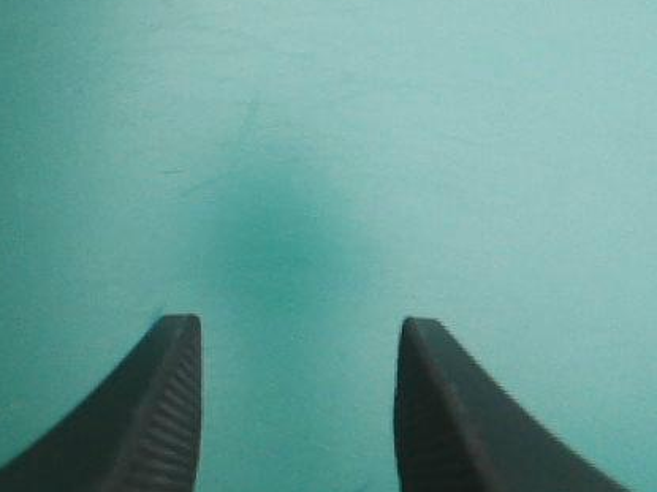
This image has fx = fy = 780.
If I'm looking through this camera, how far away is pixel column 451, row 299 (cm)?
30.3

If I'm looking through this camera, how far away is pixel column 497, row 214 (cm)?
30.0

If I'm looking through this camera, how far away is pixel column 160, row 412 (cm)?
9.3

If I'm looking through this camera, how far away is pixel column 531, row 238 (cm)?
30.2

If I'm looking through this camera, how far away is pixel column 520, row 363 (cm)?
30.8

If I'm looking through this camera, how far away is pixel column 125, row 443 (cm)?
8.3

